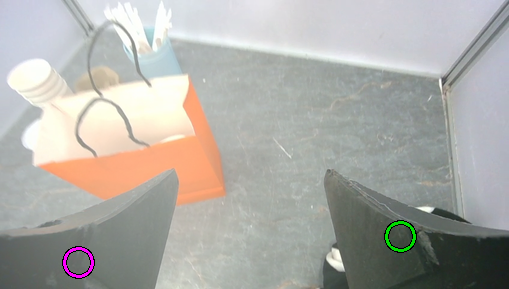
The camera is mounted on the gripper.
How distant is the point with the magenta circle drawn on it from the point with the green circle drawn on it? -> 86 mm
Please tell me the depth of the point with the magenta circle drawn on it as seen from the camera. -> 65 mm
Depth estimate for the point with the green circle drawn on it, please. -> 73 mm
